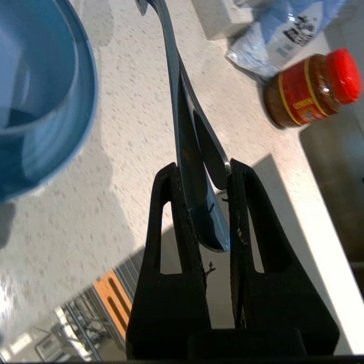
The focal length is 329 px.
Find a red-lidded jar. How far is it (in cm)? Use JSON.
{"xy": [312, 86], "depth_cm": 40.2}
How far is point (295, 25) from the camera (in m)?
0.378
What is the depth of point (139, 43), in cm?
29.8
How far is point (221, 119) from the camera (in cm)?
36.7
